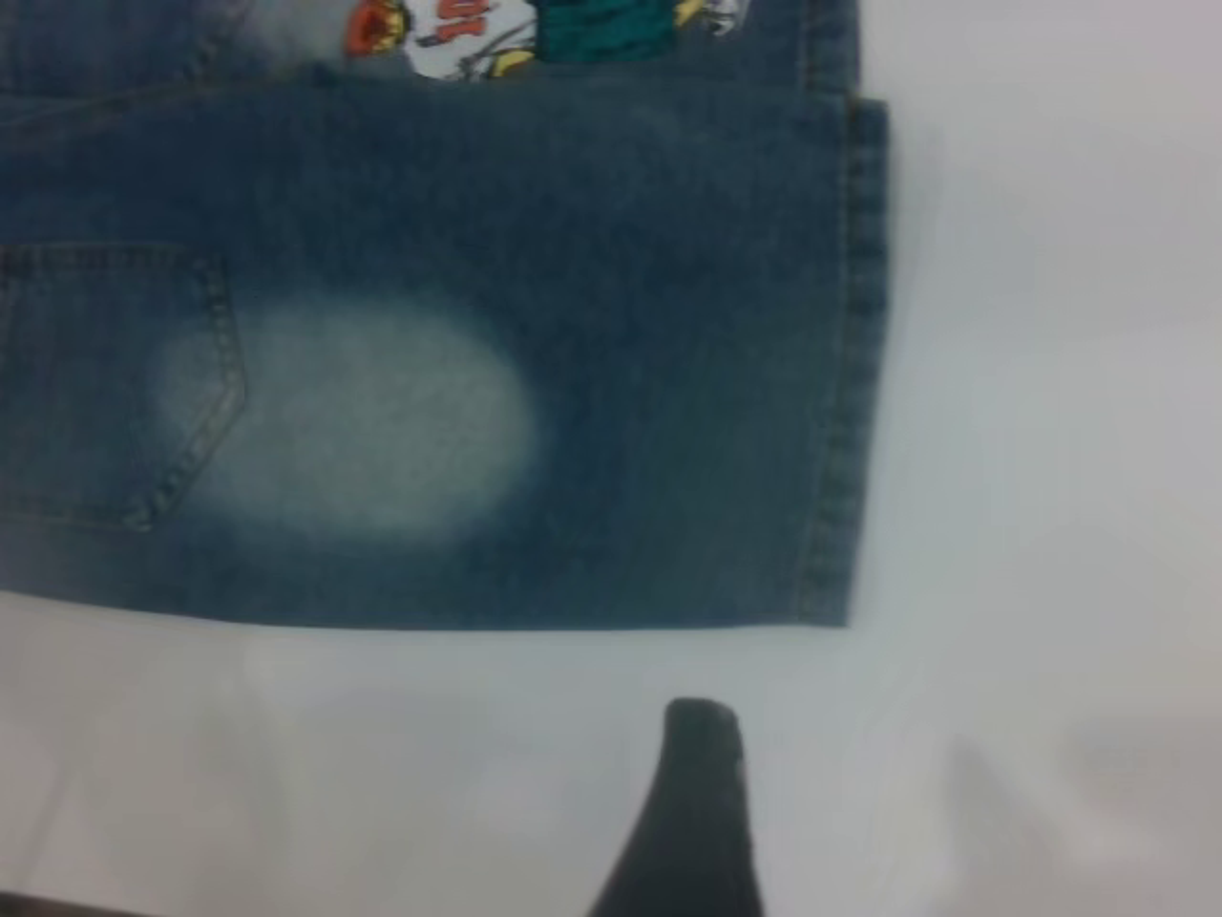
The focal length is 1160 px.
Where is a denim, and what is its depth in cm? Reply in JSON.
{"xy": [375, 344], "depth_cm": 46.0}
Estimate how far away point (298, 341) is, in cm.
47.1
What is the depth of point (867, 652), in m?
0.392
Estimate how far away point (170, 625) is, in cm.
47.0
